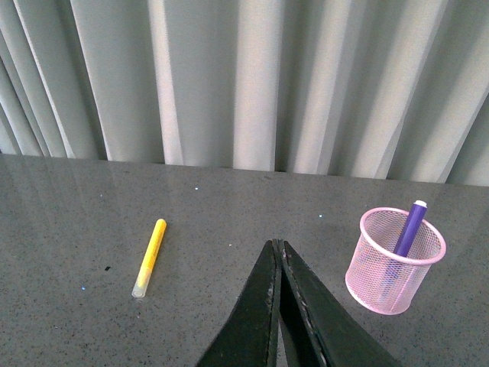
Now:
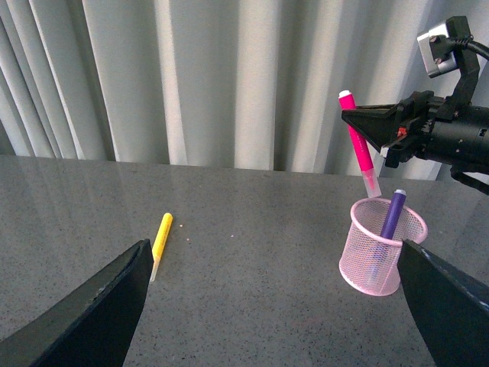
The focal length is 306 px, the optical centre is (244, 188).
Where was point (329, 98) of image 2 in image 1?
[335, 95]
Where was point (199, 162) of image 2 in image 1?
[195, 162]
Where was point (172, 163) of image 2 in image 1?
[167, 163]
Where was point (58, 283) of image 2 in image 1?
[39, 299]
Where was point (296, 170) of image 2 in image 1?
[299, 171]
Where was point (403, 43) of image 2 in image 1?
[417, 36]
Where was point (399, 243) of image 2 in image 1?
[415, 261]
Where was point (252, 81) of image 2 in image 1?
[252, 77]
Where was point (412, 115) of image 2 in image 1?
moved
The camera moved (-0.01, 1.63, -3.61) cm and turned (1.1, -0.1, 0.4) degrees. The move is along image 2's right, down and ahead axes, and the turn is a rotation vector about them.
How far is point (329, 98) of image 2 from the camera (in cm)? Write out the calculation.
In image 1: (335, 95)
Lens distortion: small
With the camera's turn undone = (335, 95) rotated by (-1.1, 0.1, -0.4) degrees = (334, 101)
Shift in x = 334 − 329 = 5 px, too small to triangulate
Depth ≈ 57.8 cm
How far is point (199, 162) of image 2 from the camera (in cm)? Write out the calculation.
In image 1: (195, 162)
Lens distortion: small
With the camera's turn undone = (195, 162) rotated by (-1.1, 0.1, -0.4) degrees = (195, 168)
Shift in y = 168 − 162 = 6 px, too small to triangulate
Depth ≈ 67.9 cm
